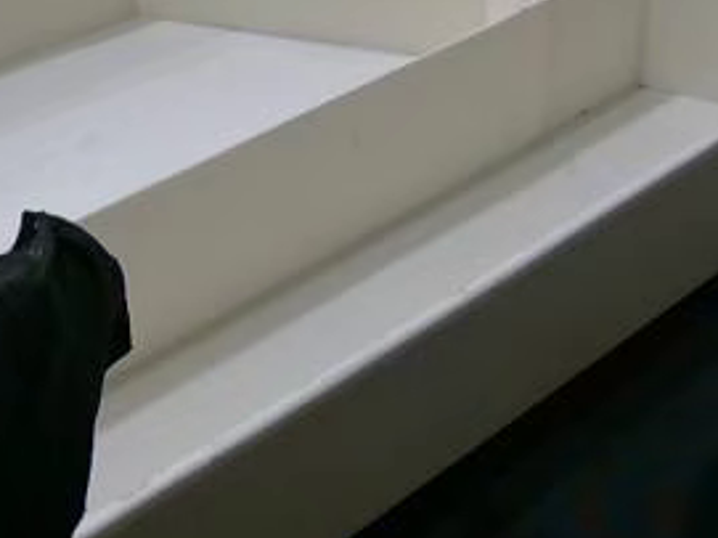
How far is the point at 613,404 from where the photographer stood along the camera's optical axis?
0.180 m

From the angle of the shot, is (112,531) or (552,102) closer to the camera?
(112,531)

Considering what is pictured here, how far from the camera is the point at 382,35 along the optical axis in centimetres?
25.4

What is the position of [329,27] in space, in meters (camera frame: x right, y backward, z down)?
(-0.007, -0.259, -0.059)

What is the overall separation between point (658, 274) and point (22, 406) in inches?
4.93

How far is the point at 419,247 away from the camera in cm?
20.6

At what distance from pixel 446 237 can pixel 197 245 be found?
50mm

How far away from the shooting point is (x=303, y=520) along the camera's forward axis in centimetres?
15.0

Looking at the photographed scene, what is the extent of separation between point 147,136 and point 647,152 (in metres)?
0.108

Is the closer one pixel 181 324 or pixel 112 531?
pixel 112 531

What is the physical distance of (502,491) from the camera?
0.553ft

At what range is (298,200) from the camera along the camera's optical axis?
192 mm

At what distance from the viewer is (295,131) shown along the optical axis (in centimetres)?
18.2

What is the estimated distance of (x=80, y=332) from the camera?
0.308ft

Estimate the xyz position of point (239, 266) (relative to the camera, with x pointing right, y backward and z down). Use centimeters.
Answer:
(-2.1, -19.2, -0.1)

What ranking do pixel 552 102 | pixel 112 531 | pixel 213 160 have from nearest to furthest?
pixel 112 531, pixel 213 160, pixel 552 102

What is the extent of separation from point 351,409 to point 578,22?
4.38 inches

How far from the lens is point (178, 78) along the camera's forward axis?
252 mm

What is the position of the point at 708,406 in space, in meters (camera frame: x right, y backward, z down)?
(0.058, -0.179, 0.022)

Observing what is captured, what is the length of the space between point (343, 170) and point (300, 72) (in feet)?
0.214

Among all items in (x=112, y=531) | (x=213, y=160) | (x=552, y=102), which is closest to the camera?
(x=112, y=531)

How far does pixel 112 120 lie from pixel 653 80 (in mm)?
122
